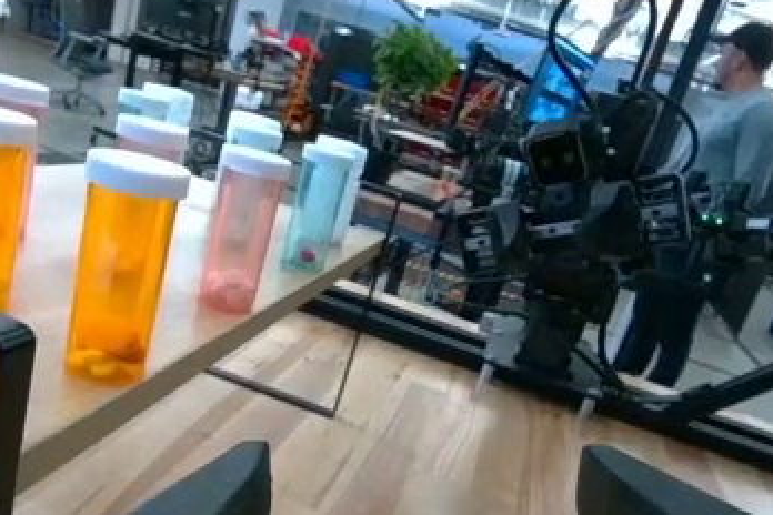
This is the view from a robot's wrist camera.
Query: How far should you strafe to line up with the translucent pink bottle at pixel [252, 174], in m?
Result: Maybe 0.054m to the left.
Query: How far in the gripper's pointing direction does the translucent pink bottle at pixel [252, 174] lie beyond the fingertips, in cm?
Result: 16.8cm more.
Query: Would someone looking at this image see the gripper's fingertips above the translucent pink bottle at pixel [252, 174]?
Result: No.
